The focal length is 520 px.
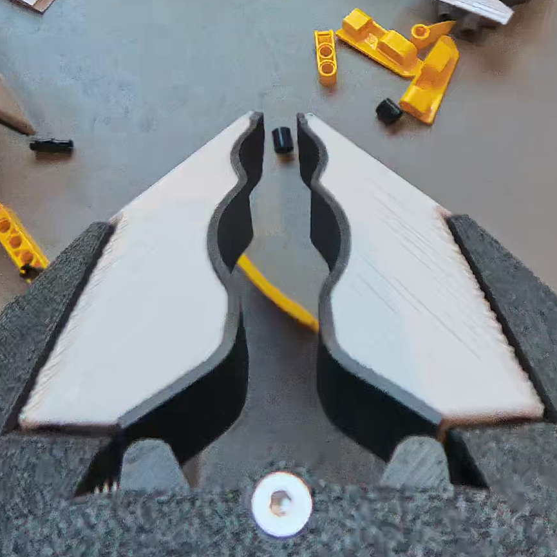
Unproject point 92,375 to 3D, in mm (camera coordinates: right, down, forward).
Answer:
(-24, 12, 72)

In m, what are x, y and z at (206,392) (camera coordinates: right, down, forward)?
(-0.009, 0.014, 0.073)

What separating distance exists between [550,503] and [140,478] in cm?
4.4

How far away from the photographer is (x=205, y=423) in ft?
0.250

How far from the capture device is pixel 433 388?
0.071 metres

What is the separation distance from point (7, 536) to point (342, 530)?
0.111ft

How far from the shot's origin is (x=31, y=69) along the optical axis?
0.691 ft

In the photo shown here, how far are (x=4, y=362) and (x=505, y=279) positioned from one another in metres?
0.075

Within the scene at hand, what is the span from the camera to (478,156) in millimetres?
192

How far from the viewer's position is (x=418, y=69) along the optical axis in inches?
7.73

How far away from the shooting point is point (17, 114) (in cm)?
17.4

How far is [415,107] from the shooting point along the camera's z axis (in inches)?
7.41

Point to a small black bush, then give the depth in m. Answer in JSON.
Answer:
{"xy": [282, 140], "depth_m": 0.191}

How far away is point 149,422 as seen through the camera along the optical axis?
2.71 inches
